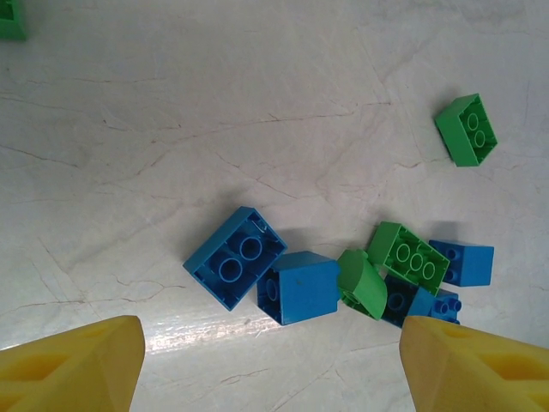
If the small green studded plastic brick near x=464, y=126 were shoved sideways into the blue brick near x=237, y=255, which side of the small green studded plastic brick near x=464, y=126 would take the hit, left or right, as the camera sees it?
left

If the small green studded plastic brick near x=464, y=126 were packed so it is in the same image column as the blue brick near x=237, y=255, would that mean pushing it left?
yes

